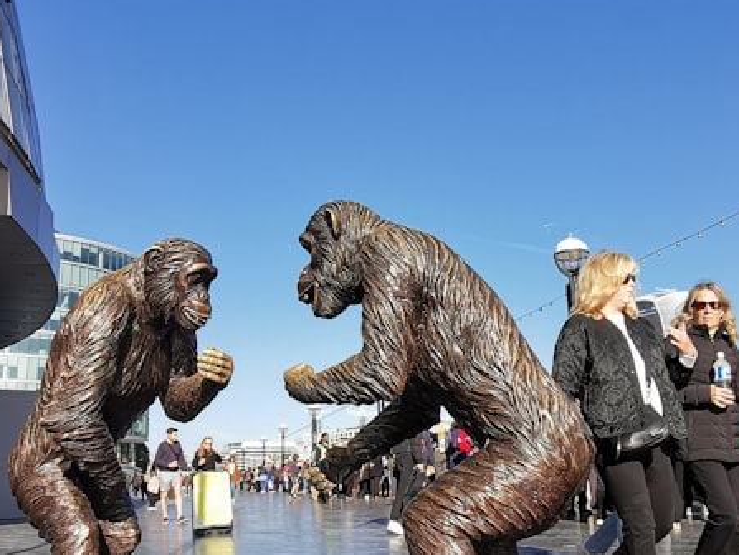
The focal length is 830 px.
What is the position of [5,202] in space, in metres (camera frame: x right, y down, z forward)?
(-6.01, -1.21, 13.95)

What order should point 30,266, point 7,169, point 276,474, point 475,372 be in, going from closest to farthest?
point 475,372
point 7,169
point 30,266
point 276,474

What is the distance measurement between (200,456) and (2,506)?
682 cm

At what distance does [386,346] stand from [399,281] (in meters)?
0.22

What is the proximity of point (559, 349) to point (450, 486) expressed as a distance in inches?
61.9

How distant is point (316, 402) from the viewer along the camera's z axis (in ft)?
9.59

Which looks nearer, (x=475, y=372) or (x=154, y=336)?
(x=475, y=372)

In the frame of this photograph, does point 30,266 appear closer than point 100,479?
No

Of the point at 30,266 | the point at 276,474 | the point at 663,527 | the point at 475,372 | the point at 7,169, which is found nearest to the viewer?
the point at 475,372

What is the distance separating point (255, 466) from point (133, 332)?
48.7m

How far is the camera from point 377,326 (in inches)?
110

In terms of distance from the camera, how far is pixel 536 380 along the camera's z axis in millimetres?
2782

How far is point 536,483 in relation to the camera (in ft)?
8.72

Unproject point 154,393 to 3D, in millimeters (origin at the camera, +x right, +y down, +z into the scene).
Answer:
(-983, 543, 3806)

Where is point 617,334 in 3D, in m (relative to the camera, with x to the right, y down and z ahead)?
(1.21, 0.29, 4.01)

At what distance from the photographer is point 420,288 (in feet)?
9.25

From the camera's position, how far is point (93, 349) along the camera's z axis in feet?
11.6

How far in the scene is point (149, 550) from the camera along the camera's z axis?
10.7 metres

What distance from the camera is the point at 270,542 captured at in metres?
11.0

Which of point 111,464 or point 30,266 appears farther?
point 30,266

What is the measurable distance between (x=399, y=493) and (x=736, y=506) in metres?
7.26

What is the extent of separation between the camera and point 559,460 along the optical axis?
2.68 meters

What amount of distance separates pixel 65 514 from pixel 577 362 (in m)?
2.41
